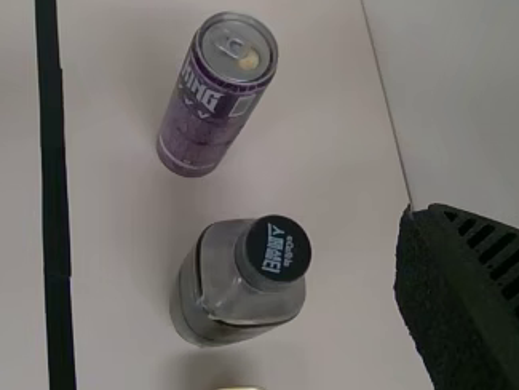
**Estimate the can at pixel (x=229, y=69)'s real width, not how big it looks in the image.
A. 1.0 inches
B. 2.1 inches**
B.

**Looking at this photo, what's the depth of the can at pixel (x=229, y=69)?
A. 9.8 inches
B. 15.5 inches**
B.

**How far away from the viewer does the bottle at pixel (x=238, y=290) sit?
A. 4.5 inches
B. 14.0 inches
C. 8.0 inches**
B.

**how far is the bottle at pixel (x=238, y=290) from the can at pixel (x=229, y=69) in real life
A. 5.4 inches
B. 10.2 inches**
A.

